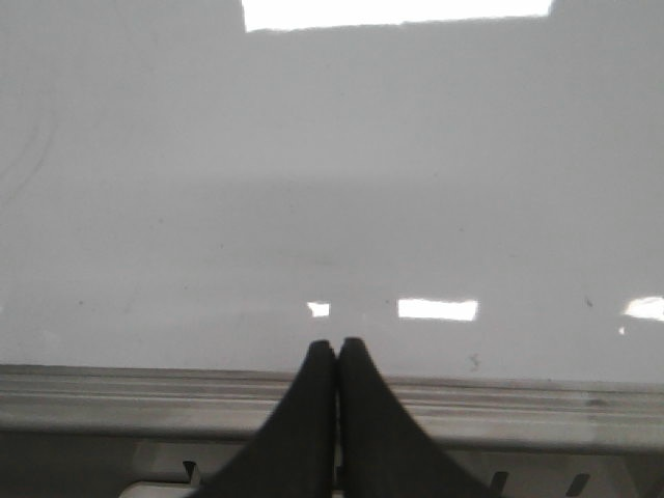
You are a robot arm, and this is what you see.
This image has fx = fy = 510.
[INFO] measured distance the surface at (499, 395) to the surface at (219, 408): 8.9 cm.
[INFO] ledge pixel: (519, 399)
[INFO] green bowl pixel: Not in view.
